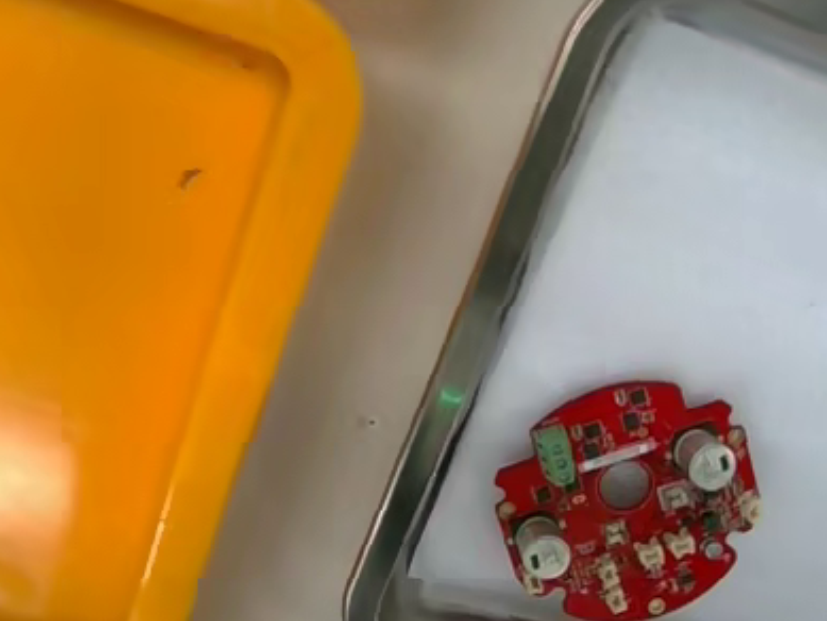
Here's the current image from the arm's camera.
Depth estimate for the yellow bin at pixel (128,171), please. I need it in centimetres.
24.9 centimetres
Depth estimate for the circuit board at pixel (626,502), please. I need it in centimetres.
29.8 centimetres
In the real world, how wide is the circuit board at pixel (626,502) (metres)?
0.092 metres
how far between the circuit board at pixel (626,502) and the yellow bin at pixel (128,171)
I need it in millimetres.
202 millimetres
